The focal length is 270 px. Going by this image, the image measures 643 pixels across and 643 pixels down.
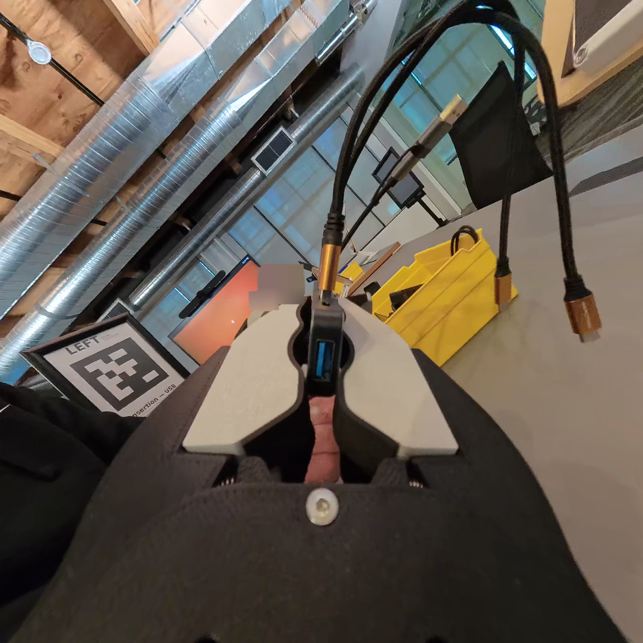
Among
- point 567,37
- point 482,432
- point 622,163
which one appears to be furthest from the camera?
point 622,163

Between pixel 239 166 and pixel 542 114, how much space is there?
4739mm

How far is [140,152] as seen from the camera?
244.8 centimetres

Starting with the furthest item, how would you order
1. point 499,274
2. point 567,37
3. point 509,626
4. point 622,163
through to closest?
point 622,163
point 567,37
point 499,274
point 509,626

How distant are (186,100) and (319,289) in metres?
3.22

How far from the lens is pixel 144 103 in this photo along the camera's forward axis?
2183 mm

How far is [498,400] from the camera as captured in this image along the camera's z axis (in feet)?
0.83

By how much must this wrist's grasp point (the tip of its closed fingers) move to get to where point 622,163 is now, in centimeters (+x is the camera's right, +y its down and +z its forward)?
(46.9, -23.6, 27.8)

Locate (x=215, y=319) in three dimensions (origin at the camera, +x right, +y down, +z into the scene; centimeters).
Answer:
(-153.2, -2.7, 388.6)

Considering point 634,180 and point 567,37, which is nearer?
point 567,37

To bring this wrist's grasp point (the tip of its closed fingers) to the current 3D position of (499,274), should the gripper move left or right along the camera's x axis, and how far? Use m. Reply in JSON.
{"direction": "right", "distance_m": 0.119}

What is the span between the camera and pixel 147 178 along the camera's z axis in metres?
2.94

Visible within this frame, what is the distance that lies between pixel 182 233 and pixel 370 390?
17.781ft

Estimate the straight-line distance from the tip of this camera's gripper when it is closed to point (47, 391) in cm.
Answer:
547.8

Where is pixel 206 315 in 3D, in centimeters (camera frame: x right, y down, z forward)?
(-165.4, -8.4, 388.0)

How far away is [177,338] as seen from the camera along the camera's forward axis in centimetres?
391.5

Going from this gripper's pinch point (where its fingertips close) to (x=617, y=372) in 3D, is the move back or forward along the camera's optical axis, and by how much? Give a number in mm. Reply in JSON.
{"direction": "forward", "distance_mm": 51}

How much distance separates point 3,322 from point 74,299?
1057mm

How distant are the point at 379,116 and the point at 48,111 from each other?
3562 mm

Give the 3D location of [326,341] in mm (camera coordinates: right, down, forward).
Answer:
(2, 7, 92)

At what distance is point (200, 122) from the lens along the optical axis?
2.86 m

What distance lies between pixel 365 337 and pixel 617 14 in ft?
1.02

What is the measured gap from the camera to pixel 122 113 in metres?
2.16

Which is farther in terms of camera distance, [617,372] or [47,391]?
[47,391]

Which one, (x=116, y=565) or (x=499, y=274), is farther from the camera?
(x=499, y=274)

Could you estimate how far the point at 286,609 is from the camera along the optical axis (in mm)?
38

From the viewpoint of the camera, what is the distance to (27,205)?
7.303 feet
